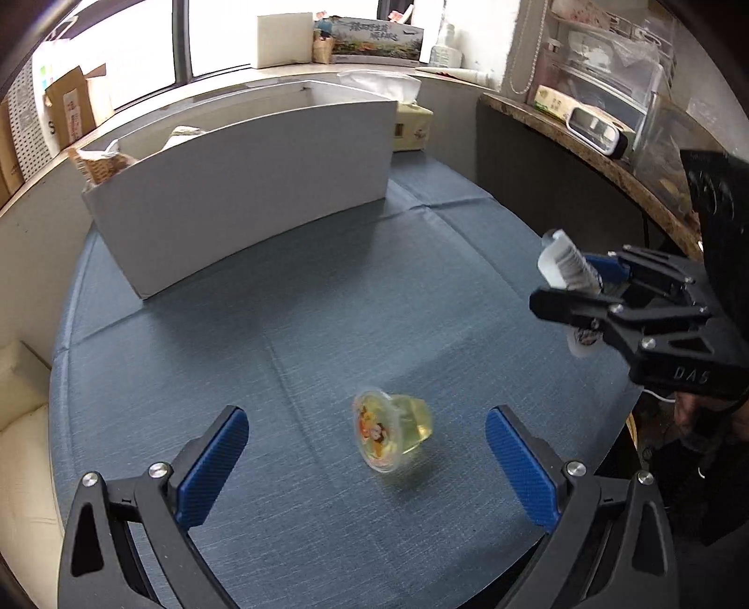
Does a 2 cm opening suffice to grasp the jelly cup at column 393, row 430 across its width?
No
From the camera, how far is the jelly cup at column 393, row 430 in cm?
13.3 cm
